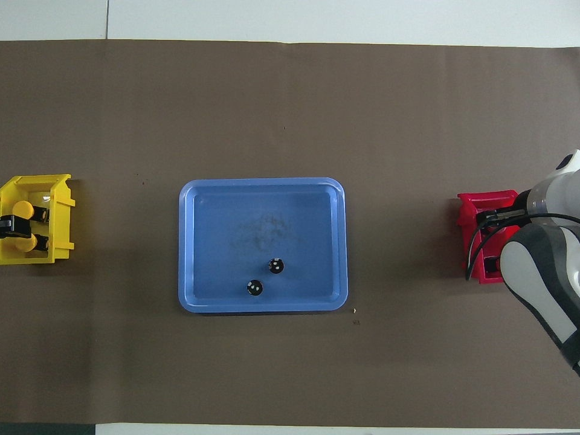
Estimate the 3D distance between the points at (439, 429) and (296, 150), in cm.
62.6
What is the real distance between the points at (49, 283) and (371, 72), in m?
0.803
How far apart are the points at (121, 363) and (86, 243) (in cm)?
25.1
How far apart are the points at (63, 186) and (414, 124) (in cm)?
73.0
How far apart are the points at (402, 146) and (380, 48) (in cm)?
21.9
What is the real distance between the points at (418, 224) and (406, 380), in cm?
31.2
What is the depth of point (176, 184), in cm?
87.0
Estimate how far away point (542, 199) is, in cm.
58.5
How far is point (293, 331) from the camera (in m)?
0.834
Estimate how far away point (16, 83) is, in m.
0.889
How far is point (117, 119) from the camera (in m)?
0.881
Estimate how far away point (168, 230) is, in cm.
85.2
